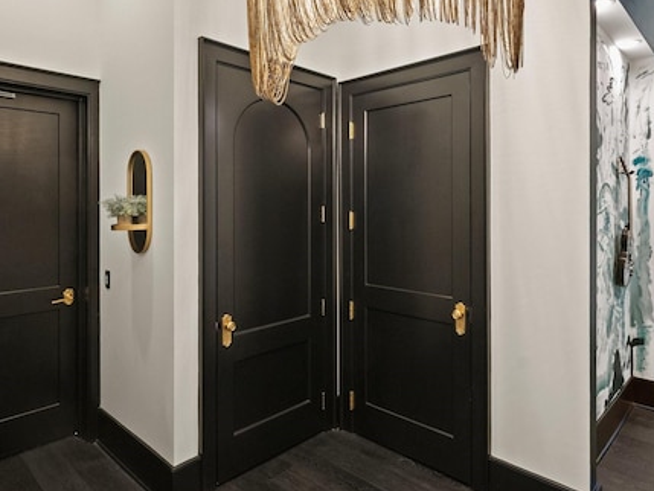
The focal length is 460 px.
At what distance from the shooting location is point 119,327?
2.79 metres

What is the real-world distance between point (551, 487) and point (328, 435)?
4.47 feet

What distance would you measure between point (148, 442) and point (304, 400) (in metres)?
0.89

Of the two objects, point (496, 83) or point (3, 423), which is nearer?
point (496, 83)

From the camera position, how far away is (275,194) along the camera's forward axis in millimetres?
2680

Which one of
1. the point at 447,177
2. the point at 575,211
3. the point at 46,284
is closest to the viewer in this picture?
the point at 575,211

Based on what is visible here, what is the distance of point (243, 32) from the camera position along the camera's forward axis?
2.44m

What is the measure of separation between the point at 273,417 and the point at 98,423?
44.0 inches

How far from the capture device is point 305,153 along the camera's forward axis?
9.23 feet

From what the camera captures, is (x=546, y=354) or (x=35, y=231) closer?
(x=546, y=354)

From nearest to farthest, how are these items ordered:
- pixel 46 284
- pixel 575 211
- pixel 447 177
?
pixel 575 211 → pixel 447 177 → pixel 46 284

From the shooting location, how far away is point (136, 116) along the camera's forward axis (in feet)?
8.31

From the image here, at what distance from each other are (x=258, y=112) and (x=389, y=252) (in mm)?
1109

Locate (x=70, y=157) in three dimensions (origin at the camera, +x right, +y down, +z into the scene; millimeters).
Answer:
(-1605, -562, 2929)

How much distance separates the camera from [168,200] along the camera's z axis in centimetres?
228

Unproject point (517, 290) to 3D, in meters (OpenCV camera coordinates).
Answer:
(0.92, 0.21, 2.23)

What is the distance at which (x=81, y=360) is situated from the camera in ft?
10.1

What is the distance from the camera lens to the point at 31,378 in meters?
2.93

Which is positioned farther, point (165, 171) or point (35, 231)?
point (35, 231)

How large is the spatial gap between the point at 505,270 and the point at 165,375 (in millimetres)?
1749

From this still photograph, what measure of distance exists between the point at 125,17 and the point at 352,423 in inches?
111

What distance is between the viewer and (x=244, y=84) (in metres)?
2.47

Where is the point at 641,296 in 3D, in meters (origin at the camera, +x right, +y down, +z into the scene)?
(2.30, 0.36, 3.37)
